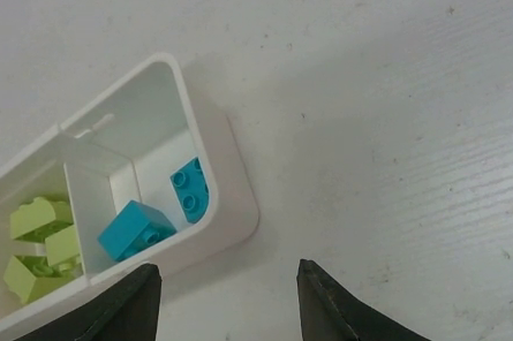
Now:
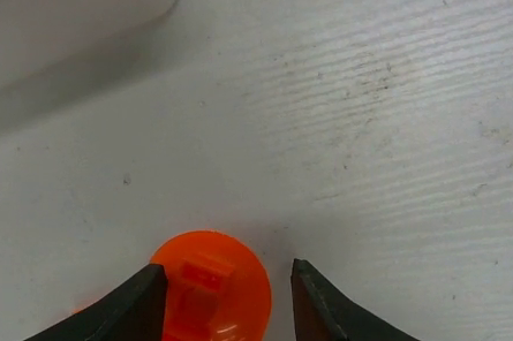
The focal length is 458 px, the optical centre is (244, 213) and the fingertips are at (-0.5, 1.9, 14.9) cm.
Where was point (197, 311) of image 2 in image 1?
out of view
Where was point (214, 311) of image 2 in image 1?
out of view
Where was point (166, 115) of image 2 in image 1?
[251, 296]
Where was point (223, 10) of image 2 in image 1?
[283, 231]
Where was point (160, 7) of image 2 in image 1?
[247, 233]
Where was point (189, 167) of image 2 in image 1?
[264, 330]
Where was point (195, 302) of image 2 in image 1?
out of view
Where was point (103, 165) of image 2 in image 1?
[214, 327]
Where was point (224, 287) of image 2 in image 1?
out of view
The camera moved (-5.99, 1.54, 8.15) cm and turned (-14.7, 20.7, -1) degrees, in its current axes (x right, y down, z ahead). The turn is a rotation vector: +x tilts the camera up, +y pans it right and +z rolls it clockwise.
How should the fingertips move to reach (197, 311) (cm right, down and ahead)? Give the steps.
Match in image 1: out of view, so can't triangulate
Depth ~ 14.9 cm
Right of the camera = (x - centre x) * depth / focal length = (197 - 244) * 14.9 / 458 = -1.5 cm
Down from the camera = (y - centre y) * depth / focal length = (311 - 213) * 14.9 / 458 = 3.2 cm
Offset = (right, down, depth) - fingertips = (-1.5, 3.2, 14.9) - (-0.5, 1.9, 14.9) = (-1.0, 1.3, 0.0) cm
Between the fingers? yes
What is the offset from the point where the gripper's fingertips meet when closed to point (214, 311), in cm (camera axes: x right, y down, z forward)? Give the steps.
Match in image 1: out of view, so can't triangulate
Depth ~ 15.0 cm
Right of the camera = (x - centre x) * depth / focal length = (214 - 244) * 15.0 / 458 = -1.0 cm
Down from the camera = (y - centre y) * depth / focal length = (311 - 213) * 15.0 / 458 = 3.2 cm
Offset = (right, down, depth) - fingertips = (-1.0, 3.2, 15.0) - (-0.5, 1.9, 14.9) = (-0.5, 1.3, 0.1) cm
Between the fingers? yes
